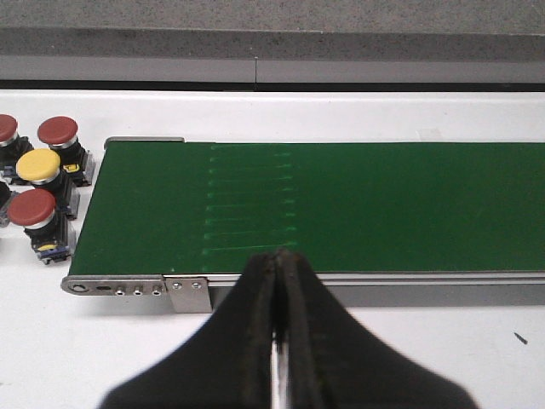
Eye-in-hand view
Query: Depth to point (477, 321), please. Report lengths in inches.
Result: 15.3in
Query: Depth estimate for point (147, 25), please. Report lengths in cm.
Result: 50.0cm
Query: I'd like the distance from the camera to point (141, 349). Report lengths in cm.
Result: 36.4cm
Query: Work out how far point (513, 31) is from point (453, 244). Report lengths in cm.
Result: 32.5cm
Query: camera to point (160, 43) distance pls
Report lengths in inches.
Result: 20.3in
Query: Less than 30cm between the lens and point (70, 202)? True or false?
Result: false
